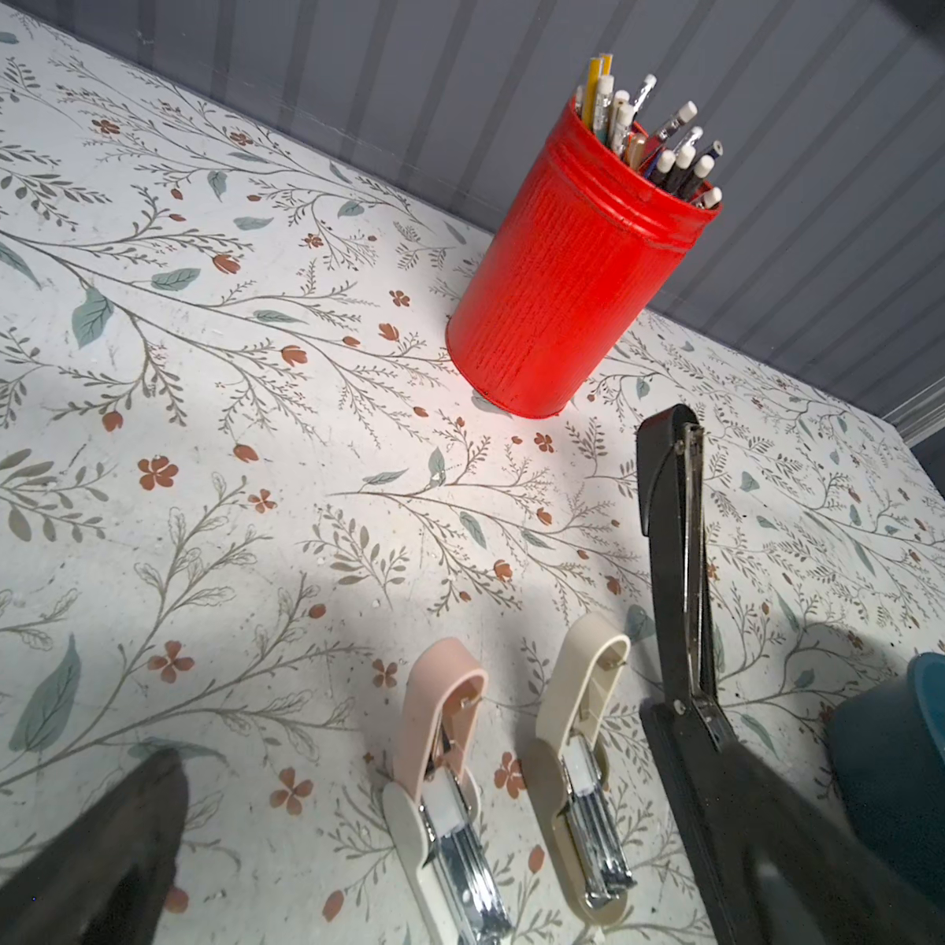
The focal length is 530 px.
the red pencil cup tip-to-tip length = 15.0 cm
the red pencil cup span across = 9.5 cm
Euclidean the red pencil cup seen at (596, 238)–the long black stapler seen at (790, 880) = 26.9 cm
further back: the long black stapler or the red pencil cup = the red pencil cup
